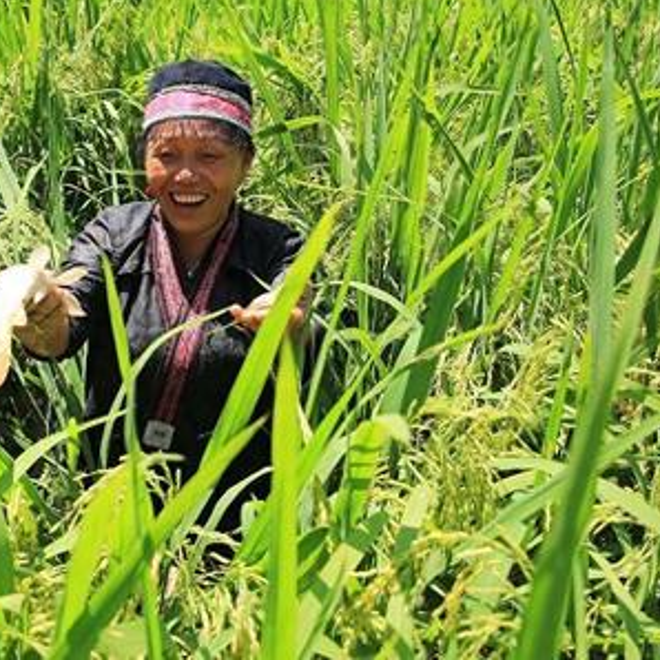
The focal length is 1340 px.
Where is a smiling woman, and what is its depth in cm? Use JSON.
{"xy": [178, 273], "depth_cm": 236.3}
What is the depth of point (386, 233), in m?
2.42
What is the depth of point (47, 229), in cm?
252.2
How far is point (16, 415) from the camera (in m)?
2.57
